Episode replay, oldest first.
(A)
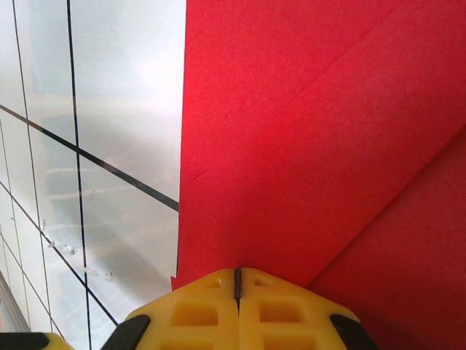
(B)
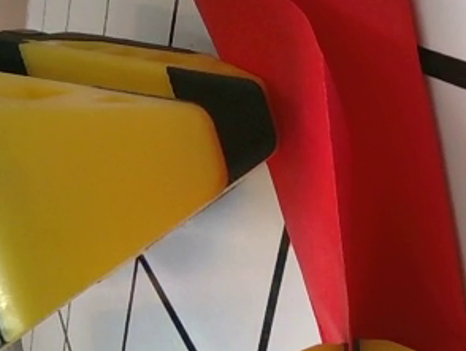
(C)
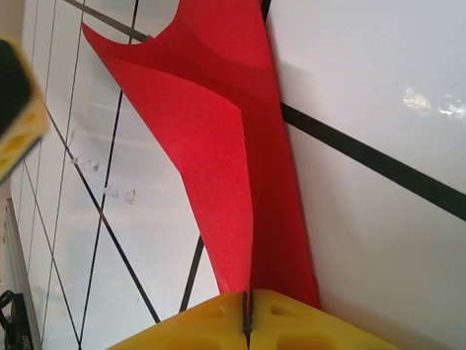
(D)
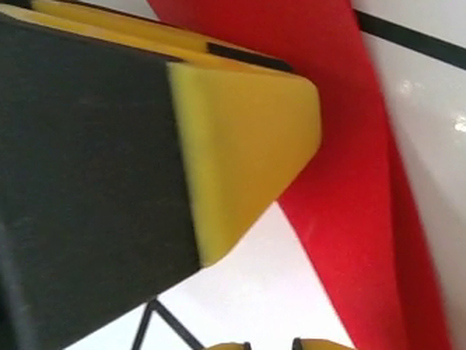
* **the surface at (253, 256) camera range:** 14.7 cm
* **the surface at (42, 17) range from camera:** 9.7 cm
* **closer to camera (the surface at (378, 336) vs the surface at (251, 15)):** The surface at (378, 336)
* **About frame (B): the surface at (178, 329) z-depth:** 20.0 cm
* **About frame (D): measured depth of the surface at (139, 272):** 9.2 cm
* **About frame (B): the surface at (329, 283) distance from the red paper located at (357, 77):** 3.8 cm
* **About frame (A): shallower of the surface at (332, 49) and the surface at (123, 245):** The surface at (332, 49)
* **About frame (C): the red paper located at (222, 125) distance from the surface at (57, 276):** 26.5 cm
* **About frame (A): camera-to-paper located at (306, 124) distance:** 6.9 cm
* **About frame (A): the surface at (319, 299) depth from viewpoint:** 6.9 cm
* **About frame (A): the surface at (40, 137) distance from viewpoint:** 21.5 cm
